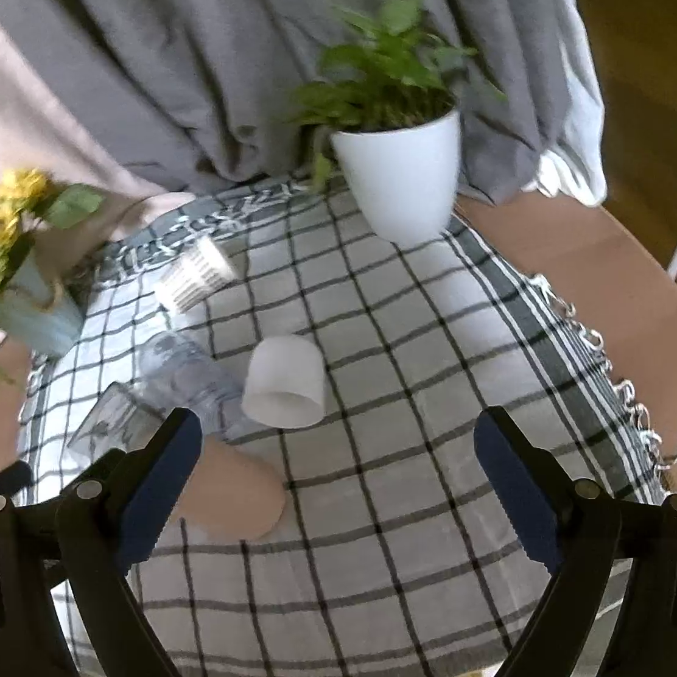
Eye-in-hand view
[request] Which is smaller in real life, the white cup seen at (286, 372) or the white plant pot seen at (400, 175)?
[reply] white cup
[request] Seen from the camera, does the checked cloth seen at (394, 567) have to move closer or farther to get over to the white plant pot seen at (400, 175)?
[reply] farther
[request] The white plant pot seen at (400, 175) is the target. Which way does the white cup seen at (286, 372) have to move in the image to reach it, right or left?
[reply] right
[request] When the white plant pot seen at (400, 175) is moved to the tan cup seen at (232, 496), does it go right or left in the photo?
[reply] left
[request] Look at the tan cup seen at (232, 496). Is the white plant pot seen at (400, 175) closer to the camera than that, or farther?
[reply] farther
